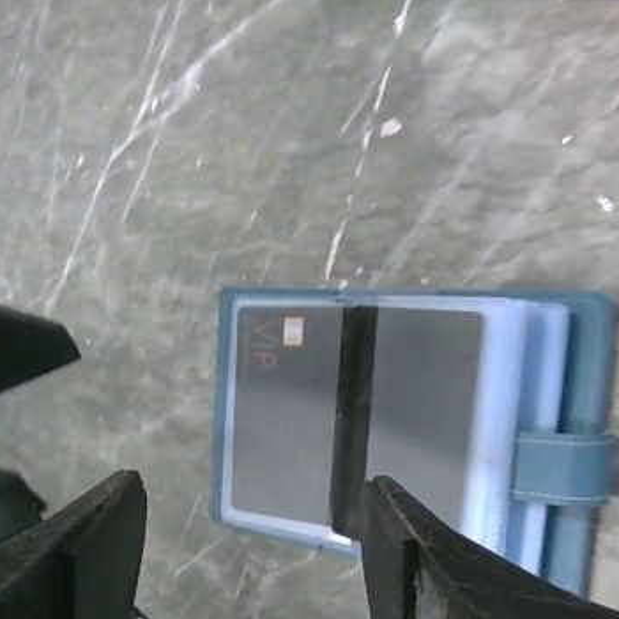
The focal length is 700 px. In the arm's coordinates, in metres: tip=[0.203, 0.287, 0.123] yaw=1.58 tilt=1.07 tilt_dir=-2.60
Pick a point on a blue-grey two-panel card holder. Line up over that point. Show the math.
Blue-grey two-panel card holder: pixel (566, 467)
Spot straight below the gripper: (475, 452)
Gap right in the image ≈ 0.028 m
Gap up in the image ≈ -0.003 m
Image right, in the arm's axes = (cos(yaw), sin(yaw)) = (cos(1.58), sin(1.58)) = (-0.009, 1.000)
Image up, in the arm's axes = (-sin(yaw), cos(yaw)) = (-1.000, -0.009)
Move = gap right × image right + gap up × image up = 0.028 × (-0.009, 1.000) + (-0.003) × (-1.000, -0.009) = (0.003, 0.028) m
Goal = tip + move = (0.203, 0.287) + (0.003, 0.028) = (0.206, 0.315) m
Distance to move = √(0.003² + 0.028²) = 0.028 m
Lined up to begin with (within 0.02 m)? 0.028 ≥ 0.02, so no
